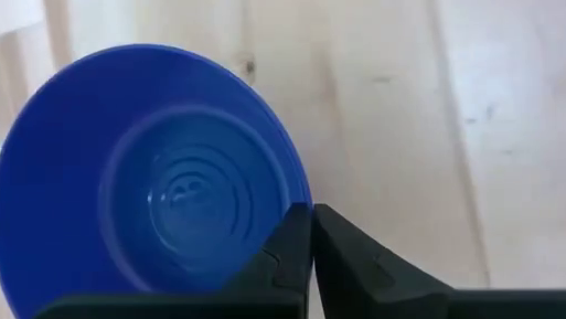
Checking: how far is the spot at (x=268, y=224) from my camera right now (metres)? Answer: 0.146m
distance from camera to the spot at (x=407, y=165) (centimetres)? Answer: 13.5cm
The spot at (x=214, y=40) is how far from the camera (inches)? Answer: 5.9in
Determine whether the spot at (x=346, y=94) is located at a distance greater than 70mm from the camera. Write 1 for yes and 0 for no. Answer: 1
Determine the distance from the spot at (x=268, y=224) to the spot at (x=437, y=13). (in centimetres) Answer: 10.2cm
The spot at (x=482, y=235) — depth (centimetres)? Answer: 13.1cm
